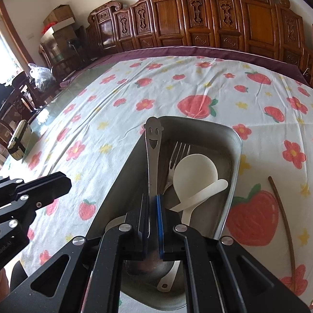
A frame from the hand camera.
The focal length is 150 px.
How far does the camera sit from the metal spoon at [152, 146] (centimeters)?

14.0 centimeters

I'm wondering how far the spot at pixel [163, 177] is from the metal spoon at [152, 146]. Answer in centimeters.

7.7 centimeters

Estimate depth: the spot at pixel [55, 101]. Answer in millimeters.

557 millimeters

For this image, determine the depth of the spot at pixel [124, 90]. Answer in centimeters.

38.8 centimeters

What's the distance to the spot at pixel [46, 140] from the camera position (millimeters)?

362 millimeters

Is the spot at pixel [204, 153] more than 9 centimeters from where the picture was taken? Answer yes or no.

Yes

